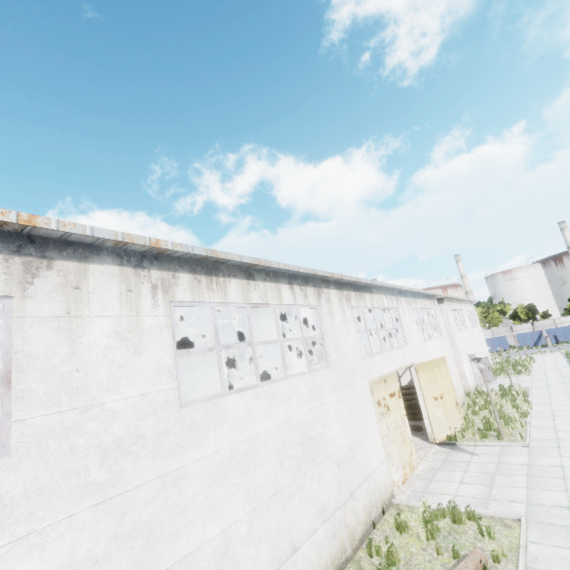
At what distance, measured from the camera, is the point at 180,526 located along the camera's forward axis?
527cm

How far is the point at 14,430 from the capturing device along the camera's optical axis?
4042mm

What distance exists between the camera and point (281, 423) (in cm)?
774

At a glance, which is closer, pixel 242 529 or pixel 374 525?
pixel 242 529

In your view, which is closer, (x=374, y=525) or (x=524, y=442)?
(x=374, y=525)

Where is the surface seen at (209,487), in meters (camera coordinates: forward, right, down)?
(5.84, -1.42, 3.81)

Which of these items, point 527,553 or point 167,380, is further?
point 527,553

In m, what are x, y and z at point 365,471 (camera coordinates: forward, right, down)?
(10.03, 2.61, 6.01)

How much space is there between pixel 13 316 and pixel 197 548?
4.81m

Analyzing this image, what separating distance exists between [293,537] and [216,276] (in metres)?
6.20

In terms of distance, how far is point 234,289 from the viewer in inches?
306

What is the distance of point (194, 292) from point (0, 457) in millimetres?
3865

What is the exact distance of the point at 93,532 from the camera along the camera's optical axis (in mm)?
4360

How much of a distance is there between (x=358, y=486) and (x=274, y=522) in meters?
3.80

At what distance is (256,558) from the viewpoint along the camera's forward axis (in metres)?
6.19

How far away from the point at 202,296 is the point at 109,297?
76.9 inches

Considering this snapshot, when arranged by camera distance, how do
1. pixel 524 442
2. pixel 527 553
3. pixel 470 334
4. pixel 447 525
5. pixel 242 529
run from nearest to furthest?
pixel 242 529 → pixel 527 553 → pixel 447 525 → pixel 524 442 → pixel 470 334

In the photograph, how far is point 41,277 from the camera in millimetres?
4738

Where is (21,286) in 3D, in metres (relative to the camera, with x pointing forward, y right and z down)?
(4.52, -3.80, 0.04)

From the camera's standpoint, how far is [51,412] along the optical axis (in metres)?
4.38

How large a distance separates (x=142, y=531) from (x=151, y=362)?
255 centimetres

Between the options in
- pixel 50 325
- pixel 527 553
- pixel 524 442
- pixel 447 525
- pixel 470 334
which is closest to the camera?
pixel 50 325

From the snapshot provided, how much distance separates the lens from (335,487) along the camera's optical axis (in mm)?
8652
